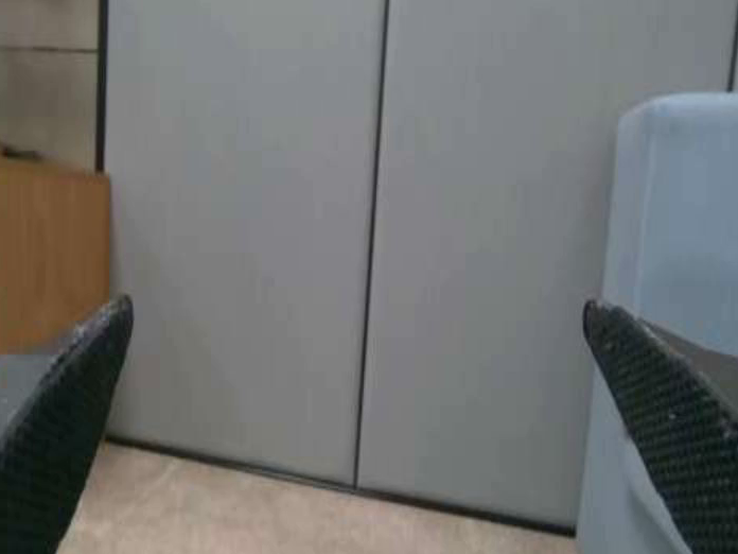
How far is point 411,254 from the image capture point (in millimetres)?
961

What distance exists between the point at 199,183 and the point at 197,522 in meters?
0.475

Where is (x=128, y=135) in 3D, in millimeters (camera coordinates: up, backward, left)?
(213, -1008, 483)

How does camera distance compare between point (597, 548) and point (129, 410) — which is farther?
point (129, 410)

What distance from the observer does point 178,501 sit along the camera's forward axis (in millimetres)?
910

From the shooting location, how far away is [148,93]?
994mm

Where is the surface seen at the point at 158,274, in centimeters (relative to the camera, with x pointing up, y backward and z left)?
(0.4, -103.0, 43.2)

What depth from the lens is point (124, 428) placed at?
1.080 metres

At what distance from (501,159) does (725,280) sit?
1.130 ft

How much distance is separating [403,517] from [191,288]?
20.89 inches

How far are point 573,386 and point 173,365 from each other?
0.766m

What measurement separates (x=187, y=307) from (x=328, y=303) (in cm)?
29.4

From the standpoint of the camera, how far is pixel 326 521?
3.043 feet

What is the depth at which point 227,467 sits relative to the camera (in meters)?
1.054

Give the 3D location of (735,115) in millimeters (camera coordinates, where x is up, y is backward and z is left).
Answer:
(155, -730, -467)

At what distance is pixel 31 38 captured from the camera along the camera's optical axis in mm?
1015

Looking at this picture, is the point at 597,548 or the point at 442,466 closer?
the point at 597,548

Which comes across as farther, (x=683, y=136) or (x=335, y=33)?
(x=335, y=33)

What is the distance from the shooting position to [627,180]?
0.843 m

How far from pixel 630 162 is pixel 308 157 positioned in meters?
0.523

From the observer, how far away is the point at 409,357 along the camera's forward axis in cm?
98.3
